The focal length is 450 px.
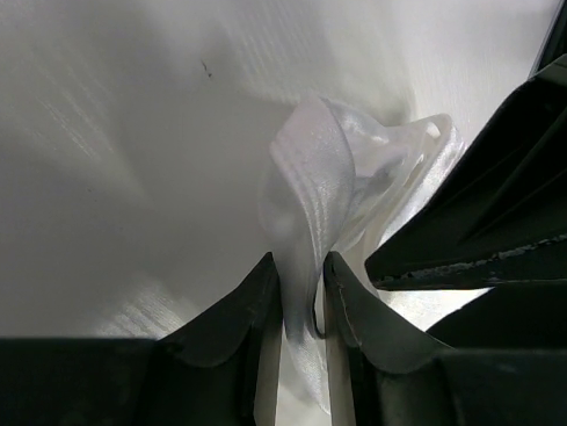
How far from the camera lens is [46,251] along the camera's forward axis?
4.32 inches

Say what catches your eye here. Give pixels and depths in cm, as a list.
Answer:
- bag [322,177]: 12.5 cm

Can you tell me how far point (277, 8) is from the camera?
0.506ft

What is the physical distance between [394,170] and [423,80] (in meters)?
0.093

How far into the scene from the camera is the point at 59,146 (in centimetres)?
10.7

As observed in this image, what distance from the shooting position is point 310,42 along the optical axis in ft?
0.560

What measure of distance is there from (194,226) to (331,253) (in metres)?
0.044

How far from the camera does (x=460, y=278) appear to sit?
0.122 meters

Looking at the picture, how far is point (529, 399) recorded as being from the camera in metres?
0.031

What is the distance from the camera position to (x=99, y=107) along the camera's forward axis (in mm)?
113

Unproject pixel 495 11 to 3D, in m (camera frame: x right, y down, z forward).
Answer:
(0.162, -0.155, 0.336)

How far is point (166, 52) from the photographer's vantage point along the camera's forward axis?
12.4 cm

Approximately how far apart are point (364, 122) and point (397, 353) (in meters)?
0.130

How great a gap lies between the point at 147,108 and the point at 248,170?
1.77 inches

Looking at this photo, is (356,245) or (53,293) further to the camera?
(356,245)

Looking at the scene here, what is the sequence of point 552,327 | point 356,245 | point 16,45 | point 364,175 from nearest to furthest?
1. point 16,45
2. point 552,327
3. point 364,175
4. point 356,245

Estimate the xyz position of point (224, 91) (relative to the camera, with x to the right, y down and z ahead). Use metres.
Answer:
(-0.019, -0.038, 0.143)
